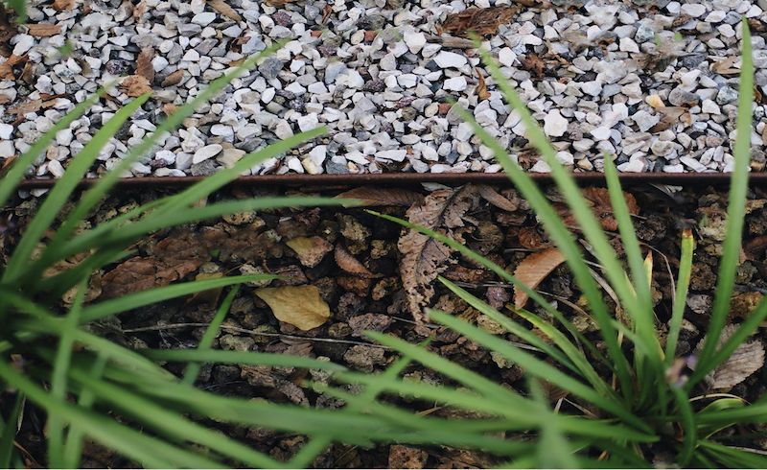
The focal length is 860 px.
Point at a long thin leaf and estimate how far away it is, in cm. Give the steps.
Position in the image: (732, 210)
Opposite edges: (691, 386), (743, 17)
Apparent size = sqrt((743 - 691)**2 + (386 - 17)**2) = 373 px
Real size ~ 23.4 cm
Depth = focal length * real size / apparent size = 860 * 23.4 / 373 = 54.0 cm
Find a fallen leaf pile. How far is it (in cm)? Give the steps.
Position in the image: (430, 249)
Opposite edges: (417, 330), (461, 186)
Apparent size = sqrt((461 - 417)**2 + (330 - 186)**2) = 151 px
Real size ~ 12.0 cm
Depth = focal length * real size / apparent size = 860 * 12.0 / 151 = 68.3 cm
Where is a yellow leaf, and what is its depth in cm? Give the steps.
Position in the image: (296, 305)
Opposite edges: (255, 291), (329, 317)
Apparent size = sqrt((329 - 255)**2 + (317 - 291)**2) = 78 px
Real size ~ 6.3 cm
Depth = focal length * real size / apparent size = 860 * 6.3 / 78 = 69.5 cm
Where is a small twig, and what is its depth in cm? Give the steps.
Position in the image: (253, 333)
Opposite edges: (123, 331), (389, 348)
Apparent size = sqrt((389 - 123)**2 + (348 - 331)**2) = 267 px
Real size ~ 21.3 cm
Depth = focal length * real size / apparent size = 860 * 21.3 / 267 = 68.6 cm
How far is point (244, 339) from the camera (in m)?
0.688
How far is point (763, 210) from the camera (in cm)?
71.1
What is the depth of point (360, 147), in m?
0.734
